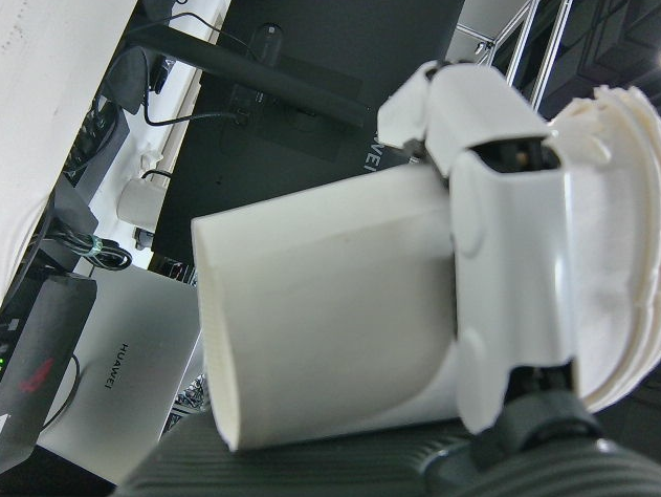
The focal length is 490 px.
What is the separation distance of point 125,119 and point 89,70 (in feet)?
0.830

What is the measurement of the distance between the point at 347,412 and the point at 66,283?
0.617 metres

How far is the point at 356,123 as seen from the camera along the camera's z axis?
24.25 inches

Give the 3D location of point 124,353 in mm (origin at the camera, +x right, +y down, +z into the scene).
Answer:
(-325, 166, 765)

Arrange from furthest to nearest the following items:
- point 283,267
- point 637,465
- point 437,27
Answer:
1. point 437,27
2. point 283,267
3. point 637,465

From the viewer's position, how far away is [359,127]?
62.0 cm

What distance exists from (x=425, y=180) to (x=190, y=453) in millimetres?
74

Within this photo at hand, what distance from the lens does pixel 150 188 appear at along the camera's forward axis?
0.830m

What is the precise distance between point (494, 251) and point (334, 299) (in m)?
0.031

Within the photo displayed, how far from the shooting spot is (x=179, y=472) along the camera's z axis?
0.311 feet

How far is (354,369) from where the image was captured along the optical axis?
95 millimetres

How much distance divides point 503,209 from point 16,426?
71.7 cm

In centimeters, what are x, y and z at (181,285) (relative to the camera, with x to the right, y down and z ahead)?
(-23.7, 5.9, 77.6)

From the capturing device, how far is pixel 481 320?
0.083 m

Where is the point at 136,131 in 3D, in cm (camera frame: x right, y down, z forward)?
(-31.6, -19.1, 79.5)

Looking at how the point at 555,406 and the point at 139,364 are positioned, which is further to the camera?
the point at 139,364

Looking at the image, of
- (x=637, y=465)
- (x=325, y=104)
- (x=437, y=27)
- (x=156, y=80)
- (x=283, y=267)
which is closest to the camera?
(x=637, y=465)

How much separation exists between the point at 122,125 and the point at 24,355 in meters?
0.325

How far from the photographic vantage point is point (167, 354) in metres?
0.749

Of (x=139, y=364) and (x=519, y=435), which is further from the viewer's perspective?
(x=139, y=364)

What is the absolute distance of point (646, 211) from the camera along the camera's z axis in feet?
0.328

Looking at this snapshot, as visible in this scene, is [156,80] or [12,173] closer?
[12,173]

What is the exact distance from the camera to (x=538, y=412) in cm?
7.5
